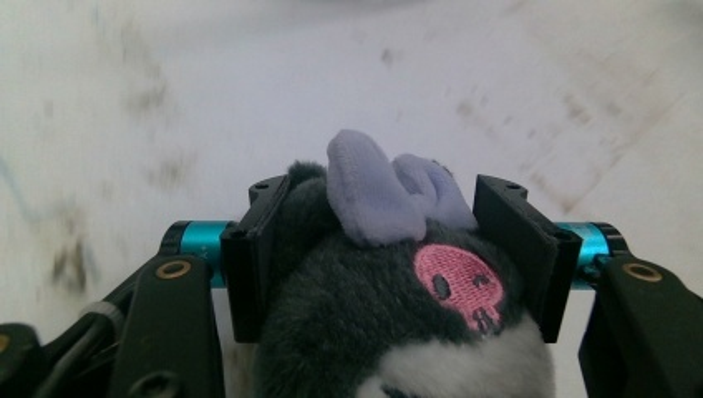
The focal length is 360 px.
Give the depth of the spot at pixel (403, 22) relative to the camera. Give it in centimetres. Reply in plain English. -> Close to 21.8 centimetres.
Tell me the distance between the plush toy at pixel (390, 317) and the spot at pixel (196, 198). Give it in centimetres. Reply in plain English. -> 9.4 centimetres
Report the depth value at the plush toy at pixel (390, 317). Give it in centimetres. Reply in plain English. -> Roughly 6.7 centimetres.
